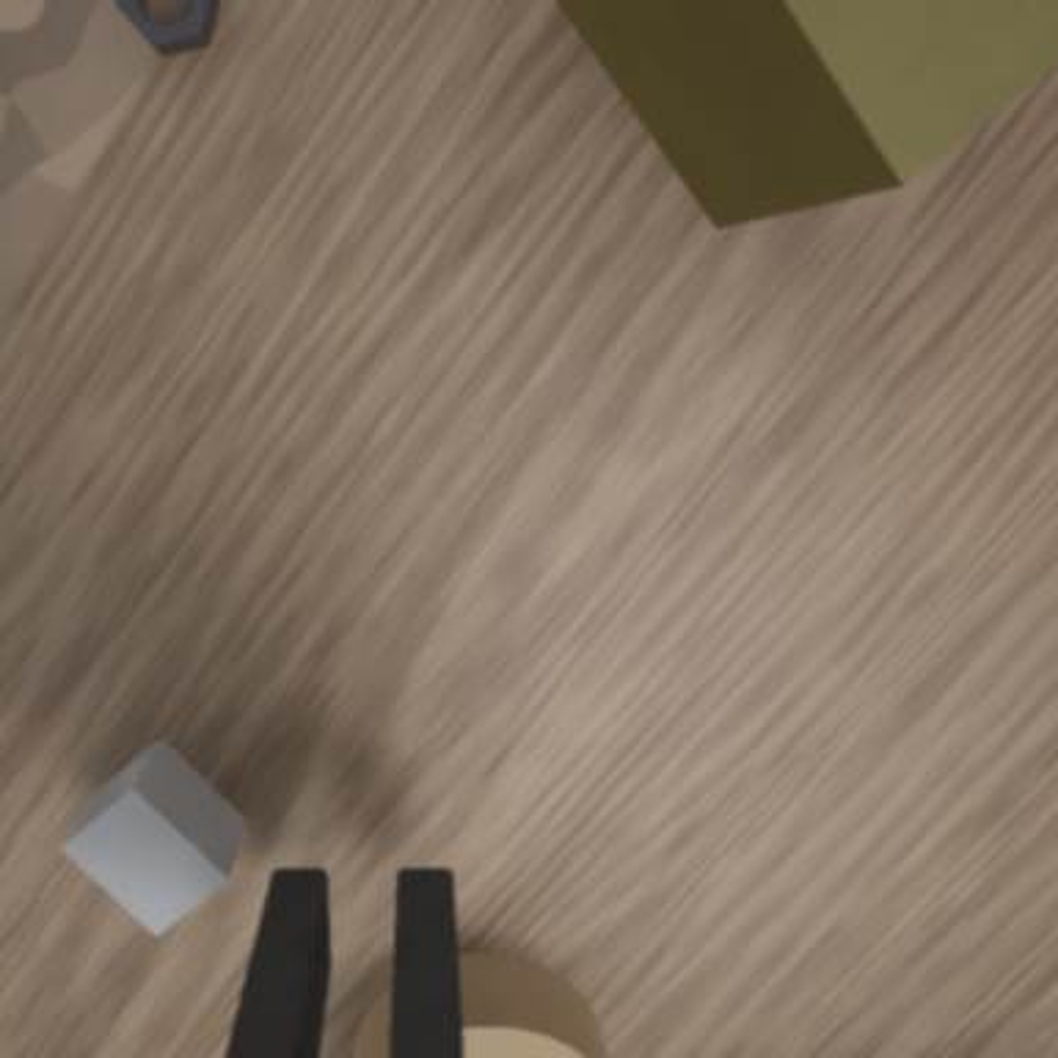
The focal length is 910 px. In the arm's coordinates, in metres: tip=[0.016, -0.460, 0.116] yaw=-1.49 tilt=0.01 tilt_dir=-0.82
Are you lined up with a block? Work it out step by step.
Block: at (158, 838)
Going straight down, the gripper lands at: (370, 836)
Gap right in the image ≈ -0.034 m
Gap up in the image ≈ 0.012 m
Image right, in the arm's axes = (cos(yaw), sin(yaw)) = (cos(-1.49), sin(-1.49)) = (0.081, -0.997)
Image up, in the arm's axes = (-sin(yaw), cos(yaw)) = (0.997, 0.081)
Move = gap right · image right + gap up · image up = -0.034 · (0.081, -0.997) + 0.012 · (0.997, 0.081) = (0.009, 0.035) m
Goal = tip + move = (0.016, -0.460) + (0.009, 0.035) = (0.025, -0.425) m
Distance to move = √(0.009² + 0.035²) = 0.036 m
Lined up (within 0.02 m)? 0.036 ≥ 0.02, so no
